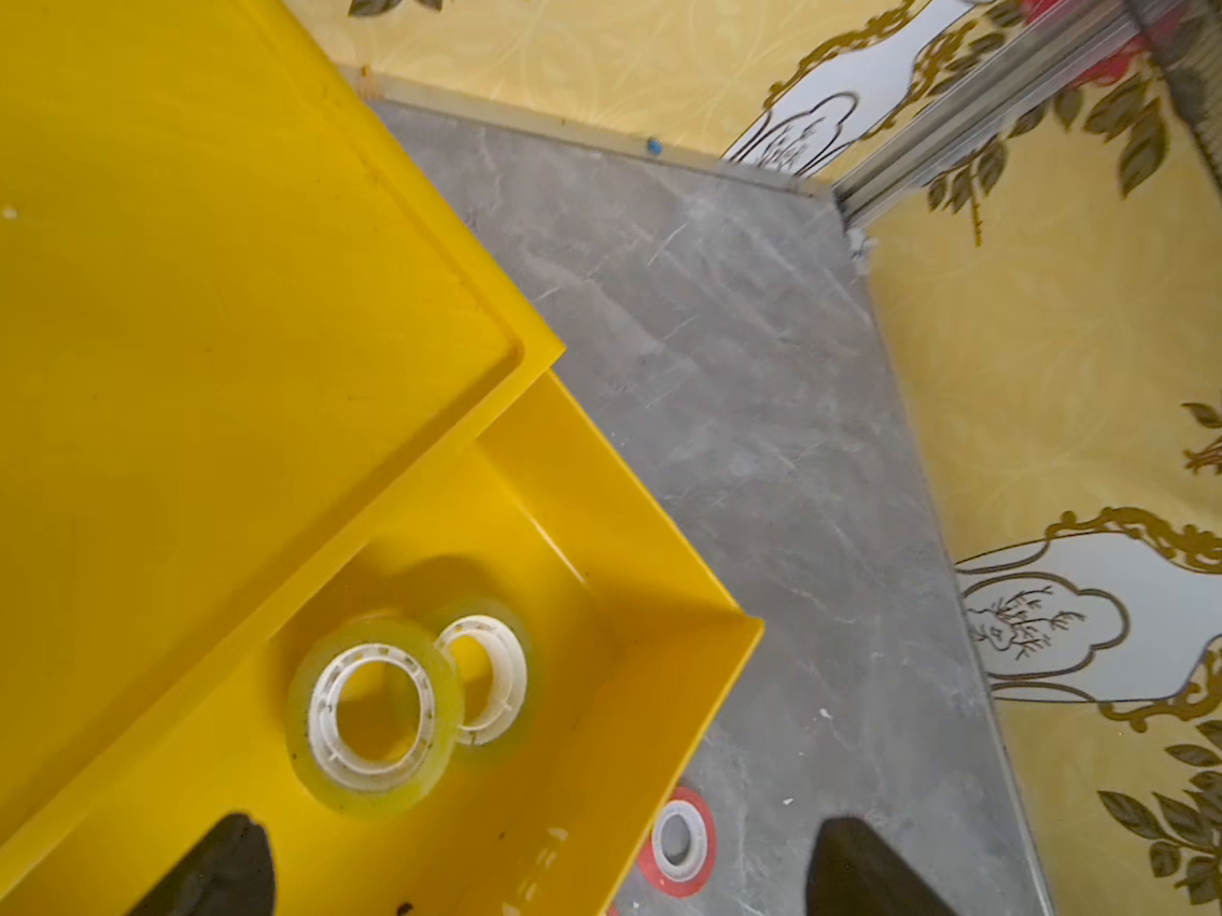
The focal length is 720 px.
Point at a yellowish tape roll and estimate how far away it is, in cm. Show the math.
Location: (377, 686)
Edge pixels: (286, 716), (461, 716)
Apparent span = 461 - 286 = 175 px
Actual span ≈ 4.8 cm
Depth = focal length * actual span / apparent span = 720 * 4.8 / 175 = 19.7 cm
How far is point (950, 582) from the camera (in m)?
0.622
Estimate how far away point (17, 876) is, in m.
0.121
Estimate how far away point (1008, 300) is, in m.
0.656
